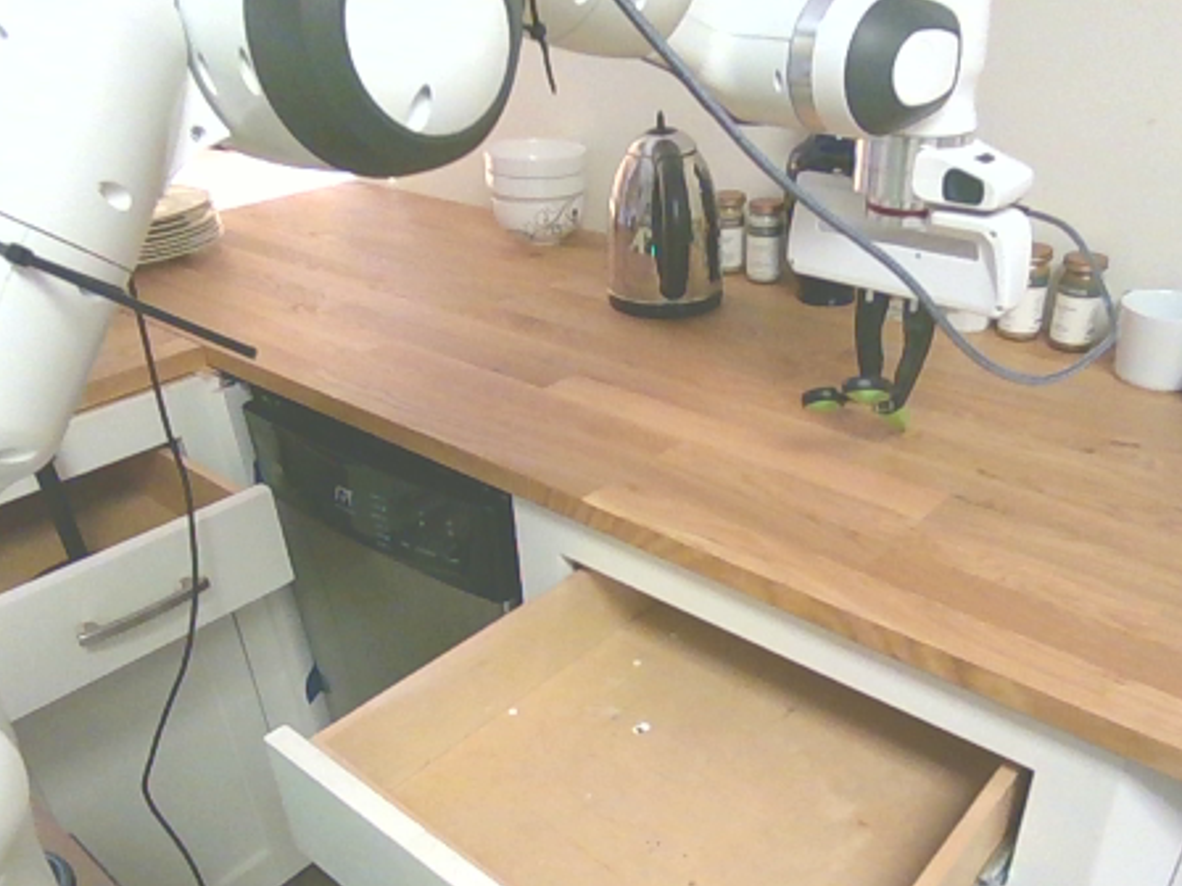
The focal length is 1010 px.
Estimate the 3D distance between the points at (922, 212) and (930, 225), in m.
0.01
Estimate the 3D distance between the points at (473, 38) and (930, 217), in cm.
48.5
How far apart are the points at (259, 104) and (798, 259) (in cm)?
55.2
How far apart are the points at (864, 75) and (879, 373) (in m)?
0.28
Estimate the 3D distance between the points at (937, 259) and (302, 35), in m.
0.55
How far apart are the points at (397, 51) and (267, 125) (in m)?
0.07
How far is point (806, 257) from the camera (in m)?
0.84
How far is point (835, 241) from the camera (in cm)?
81.8
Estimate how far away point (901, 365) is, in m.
0.83
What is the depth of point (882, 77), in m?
0.63
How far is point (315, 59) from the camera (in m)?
0.34
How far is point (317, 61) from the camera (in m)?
0.34
